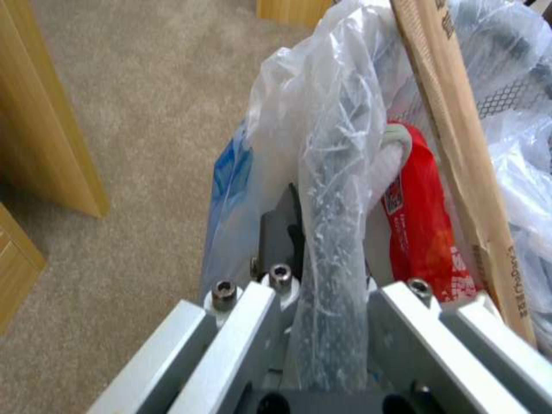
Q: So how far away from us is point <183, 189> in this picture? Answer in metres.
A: The depth is 0.547 metres.
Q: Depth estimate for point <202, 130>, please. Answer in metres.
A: Point <202, 130> sits about 0.627 metres away.
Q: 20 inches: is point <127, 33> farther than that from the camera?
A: Yes
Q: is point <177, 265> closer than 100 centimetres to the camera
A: Yes
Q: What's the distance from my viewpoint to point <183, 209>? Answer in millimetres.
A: That's 526 millimetres.
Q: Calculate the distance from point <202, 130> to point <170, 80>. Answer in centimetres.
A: About 15.5 centimetres, straight-line.
